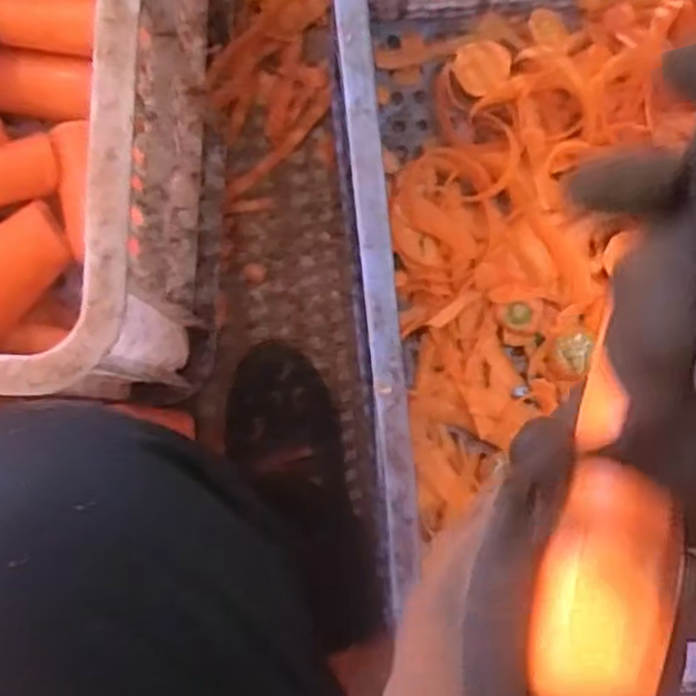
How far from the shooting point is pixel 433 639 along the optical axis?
24.2 cm

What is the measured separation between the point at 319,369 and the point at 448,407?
0.364ft

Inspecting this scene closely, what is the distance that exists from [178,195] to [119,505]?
0.340 metres

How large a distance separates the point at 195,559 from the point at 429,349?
414 mm

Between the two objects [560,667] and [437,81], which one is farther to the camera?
[437,81]

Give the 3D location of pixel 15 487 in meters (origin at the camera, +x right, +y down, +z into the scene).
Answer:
(-0.096, 0.041, 0.240)

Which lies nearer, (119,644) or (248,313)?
(119,644)

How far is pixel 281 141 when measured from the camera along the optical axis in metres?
0.680

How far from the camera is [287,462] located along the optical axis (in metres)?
0.606

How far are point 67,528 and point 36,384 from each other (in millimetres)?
151

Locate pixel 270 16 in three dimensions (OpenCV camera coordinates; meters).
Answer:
(-0.059, -0.256, 0.676)

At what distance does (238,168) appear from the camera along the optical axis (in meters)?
0.673

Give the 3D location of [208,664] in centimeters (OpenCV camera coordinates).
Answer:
(-4.6, 10.4, 26.1)

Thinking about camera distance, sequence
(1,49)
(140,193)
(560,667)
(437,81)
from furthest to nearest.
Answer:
(437,81)
(1,49)
(140,193)
(560,667)

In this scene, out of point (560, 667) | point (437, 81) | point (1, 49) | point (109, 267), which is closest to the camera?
point (560, 667)

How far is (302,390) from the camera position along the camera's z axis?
2.064ft

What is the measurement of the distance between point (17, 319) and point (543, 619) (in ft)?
1.501

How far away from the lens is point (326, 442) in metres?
0.632

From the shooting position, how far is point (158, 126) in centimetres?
48.9

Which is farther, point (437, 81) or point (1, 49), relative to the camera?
point (437, 81)

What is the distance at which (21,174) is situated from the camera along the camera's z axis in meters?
0.601

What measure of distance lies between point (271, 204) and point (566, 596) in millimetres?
494

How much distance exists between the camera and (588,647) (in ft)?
0.769
